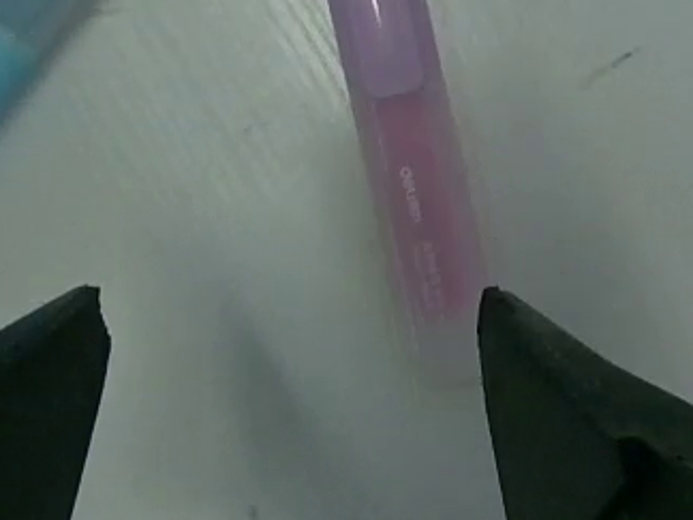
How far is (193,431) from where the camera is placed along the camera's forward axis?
23.1 cm

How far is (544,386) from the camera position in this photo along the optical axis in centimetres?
10.6

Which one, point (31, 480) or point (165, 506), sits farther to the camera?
point (165, 506)

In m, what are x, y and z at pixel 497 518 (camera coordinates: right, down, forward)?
(0.040, 0.069, 0.230)

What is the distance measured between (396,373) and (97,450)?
86 mm

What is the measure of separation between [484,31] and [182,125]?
82 millimetres

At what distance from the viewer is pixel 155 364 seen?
0.752 feet

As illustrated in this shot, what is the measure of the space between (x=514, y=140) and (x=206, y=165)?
0.263 feet

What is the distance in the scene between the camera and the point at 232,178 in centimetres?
22.0

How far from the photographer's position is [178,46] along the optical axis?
0.21m

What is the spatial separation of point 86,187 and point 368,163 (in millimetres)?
76

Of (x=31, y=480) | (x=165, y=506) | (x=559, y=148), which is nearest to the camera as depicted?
(x=31, y=480)

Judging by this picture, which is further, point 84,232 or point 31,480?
point 84,232

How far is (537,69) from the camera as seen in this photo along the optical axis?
21.1 centimetres

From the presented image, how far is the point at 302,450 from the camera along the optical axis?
9.07 inches

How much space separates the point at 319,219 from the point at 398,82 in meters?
0.04

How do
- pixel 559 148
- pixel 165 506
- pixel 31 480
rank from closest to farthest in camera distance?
pixel 31 480
pixel 559 148
pixel 165 506

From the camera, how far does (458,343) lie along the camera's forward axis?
22.2cm

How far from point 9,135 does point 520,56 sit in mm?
137

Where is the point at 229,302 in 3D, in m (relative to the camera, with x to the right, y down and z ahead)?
(-0.031, 0.011, 0.225)

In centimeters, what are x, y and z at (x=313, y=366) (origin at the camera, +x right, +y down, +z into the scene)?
(-0.9, 2.8, 22.7)

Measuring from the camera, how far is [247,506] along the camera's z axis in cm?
23.4

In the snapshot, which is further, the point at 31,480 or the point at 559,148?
the point at 559,148
